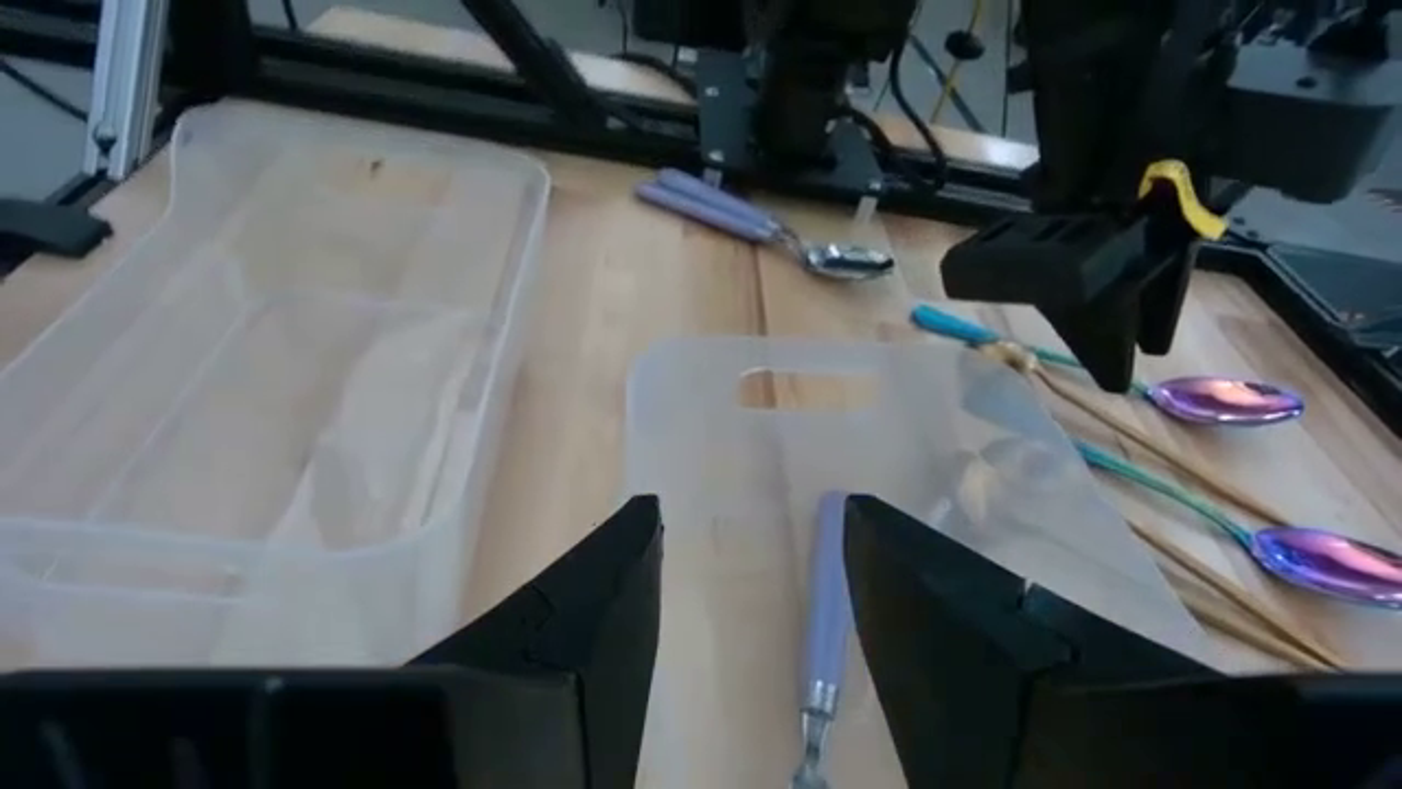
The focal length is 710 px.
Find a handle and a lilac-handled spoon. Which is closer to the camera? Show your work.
Handle: at (829, 601), depth ≈ 26.2 cm
Lilac-handled spoon: at (680, 193), depth ≈ 46.1 cm
Depths: 26.2 < 46.1
Answer: handle
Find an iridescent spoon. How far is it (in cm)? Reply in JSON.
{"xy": [1199, 397], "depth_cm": 39.3}
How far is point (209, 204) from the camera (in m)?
0.367
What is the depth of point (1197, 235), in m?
0.258
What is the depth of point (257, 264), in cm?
34.4
